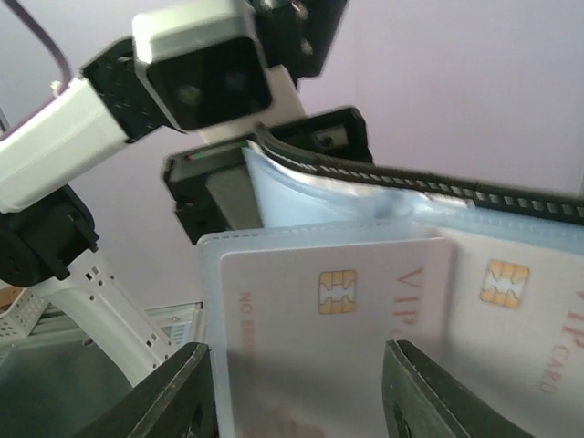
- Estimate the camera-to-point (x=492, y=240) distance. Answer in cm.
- 9.3 cm
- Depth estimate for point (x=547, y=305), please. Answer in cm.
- 9.2 cm
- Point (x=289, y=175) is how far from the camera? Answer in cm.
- 11.3 cm
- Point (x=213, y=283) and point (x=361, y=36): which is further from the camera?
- Point (x=361, y=36)
